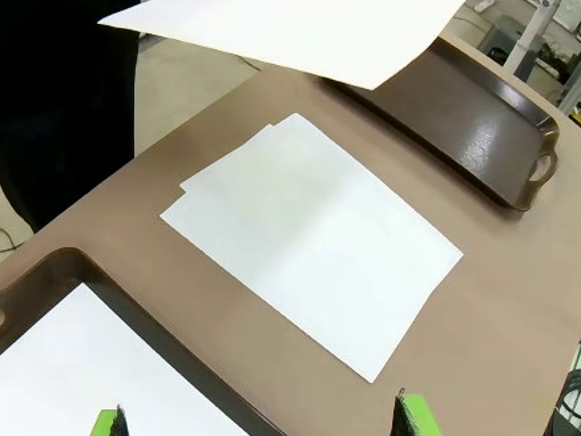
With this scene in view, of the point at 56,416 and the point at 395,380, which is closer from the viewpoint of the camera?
the point at 56,416

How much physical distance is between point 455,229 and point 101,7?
21.73 inches

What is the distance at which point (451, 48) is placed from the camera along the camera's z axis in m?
0.82

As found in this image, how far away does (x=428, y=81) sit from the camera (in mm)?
777

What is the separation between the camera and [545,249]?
0.63 metres

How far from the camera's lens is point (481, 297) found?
0.56 m

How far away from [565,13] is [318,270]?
13.203 ft

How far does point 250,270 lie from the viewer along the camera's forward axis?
515 millimetres

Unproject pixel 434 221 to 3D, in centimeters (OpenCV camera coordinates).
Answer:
(18.8, 0.2, 61.1)

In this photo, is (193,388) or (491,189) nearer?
(193,388)

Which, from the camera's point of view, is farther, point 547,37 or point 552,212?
point 547,37

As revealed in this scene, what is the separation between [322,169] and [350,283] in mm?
162

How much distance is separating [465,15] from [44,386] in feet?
10.93

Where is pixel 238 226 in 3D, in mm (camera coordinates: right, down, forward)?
(-59, 10, 543)

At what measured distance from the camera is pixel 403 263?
22.16 inches

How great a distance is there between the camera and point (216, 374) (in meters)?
0.41

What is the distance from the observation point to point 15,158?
68.8 centimetres
